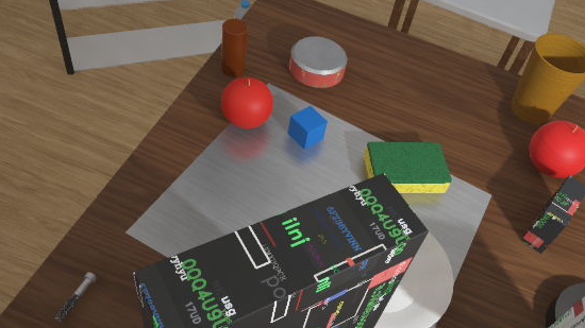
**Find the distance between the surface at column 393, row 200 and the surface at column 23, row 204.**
about 136.3 cm

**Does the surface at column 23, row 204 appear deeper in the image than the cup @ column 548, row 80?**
yes

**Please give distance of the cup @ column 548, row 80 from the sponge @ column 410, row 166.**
about 24.8 cm

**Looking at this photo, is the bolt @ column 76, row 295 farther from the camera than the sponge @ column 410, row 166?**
no

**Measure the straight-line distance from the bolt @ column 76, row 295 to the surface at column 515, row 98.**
about 67.4 cm

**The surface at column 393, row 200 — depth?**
about 40.8 cm

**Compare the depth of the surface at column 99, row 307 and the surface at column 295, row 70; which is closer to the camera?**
the surface at column 99, row 307

